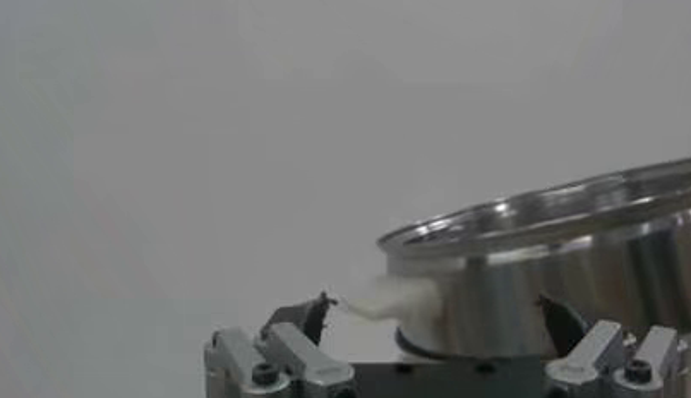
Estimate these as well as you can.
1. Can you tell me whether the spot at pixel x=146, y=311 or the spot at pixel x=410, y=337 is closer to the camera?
The spot at pixel x=410, y=337.
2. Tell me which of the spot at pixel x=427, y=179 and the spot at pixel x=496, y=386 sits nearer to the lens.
The spot at pixel x=496, y=386.
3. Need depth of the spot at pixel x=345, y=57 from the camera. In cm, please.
73.8 centimeters.
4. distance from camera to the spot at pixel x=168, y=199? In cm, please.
70.9 centimeters.
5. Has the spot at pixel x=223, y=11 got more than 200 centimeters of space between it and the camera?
No.
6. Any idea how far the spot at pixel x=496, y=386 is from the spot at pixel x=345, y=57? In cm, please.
62.8 centimeters.
